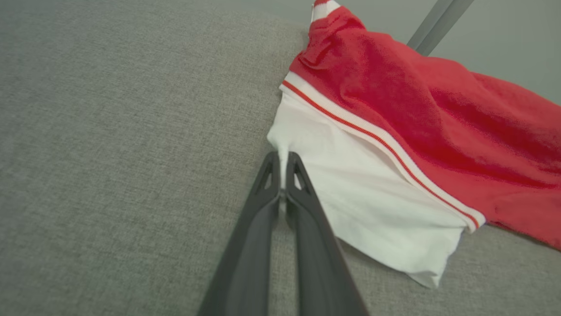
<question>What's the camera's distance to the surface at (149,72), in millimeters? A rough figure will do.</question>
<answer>164mm</answer>
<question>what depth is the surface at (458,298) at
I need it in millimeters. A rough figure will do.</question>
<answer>134mm</answer>
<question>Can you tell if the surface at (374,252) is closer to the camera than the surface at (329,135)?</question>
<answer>yep</answer>
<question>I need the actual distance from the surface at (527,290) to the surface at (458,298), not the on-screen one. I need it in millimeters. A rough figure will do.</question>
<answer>59mm</answer>
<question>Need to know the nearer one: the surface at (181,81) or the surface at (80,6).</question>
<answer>the surface at (181,81)</answer>
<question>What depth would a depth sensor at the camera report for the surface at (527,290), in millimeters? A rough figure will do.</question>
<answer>147mm</answer>
